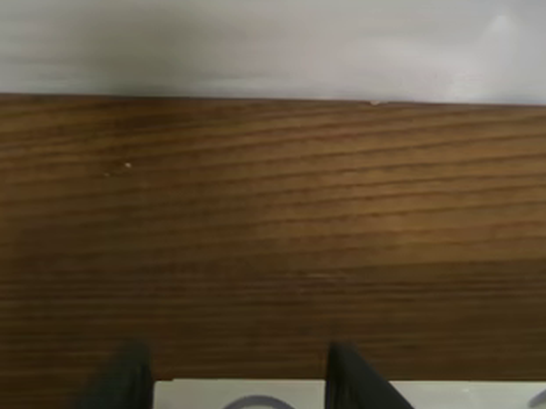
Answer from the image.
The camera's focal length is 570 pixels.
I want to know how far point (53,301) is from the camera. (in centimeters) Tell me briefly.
Its depth is about 21.4 cm.
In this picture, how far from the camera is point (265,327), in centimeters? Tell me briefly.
21.9 cm from the camera.
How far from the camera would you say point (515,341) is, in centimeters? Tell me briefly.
22.9 cm, roughly.
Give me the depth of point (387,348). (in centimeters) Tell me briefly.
That's 22.1 cm.
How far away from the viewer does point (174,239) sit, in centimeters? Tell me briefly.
The depth is 23.0 cm.
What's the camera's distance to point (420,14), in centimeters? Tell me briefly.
It's roughly 22.6 cm from the lens.
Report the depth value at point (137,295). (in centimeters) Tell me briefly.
Point (137,295) sits about 21.9 cm away.
